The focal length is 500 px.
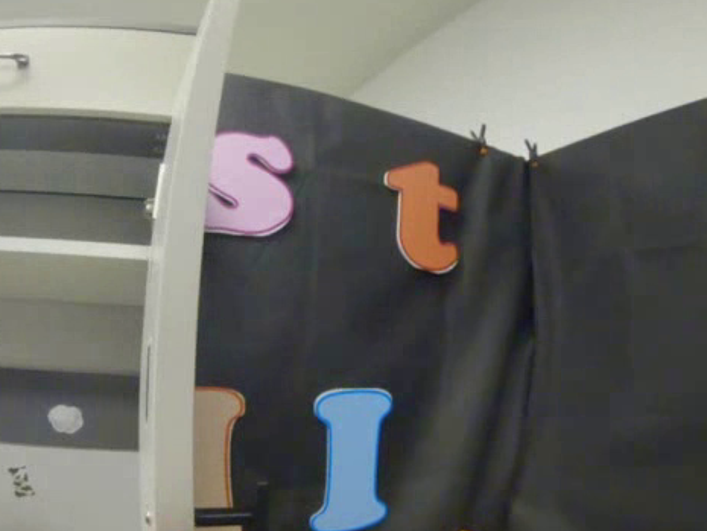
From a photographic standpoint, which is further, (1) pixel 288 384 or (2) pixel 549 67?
(2) pixel 549 67

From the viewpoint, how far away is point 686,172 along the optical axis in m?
0.761

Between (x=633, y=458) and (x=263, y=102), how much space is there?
1.055m

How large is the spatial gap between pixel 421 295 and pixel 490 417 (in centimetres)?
30.7

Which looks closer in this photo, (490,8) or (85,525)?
(85,525)

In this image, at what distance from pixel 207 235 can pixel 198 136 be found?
2.067ft

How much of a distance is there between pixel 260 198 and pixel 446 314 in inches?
17.16

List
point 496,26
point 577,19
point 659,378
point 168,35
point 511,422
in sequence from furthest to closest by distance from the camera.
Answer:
point 496,26, point 577,19, point 511,422, point 659,378, point 168,35

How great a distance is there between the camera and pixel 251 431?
749 mm

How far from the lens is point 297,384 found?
79.8 centimetres

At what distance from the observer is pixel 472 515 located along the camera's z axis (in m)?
0.842

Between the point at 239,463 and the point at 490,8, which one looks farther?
the point at 490,8

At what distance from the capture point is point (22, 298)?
57.7 cm

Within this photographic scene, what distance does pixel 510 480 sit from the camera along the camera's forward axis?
2.892 ft

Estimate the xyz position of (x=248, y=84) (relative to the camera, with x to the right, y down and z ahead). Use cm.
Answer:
(-21.2, -44.4, 95.8)

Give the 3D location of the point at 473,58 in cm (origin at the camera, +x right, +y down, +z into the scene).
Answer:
(45.4, -89.7, 165.7)

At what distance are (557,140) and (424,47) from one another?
3.310 ft

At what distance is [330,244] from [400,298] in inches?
6.99

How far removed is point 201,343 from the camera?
75.7cm

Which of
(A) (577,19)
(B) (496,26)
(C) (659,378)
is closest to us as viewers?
(C) (659,378)

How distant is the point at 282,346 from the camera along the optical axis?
0.807 metres

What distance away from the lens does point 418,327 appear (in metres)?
0.919

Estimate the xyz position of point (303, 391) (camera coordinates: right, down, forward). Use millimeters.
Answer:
(-85, 243, 798)
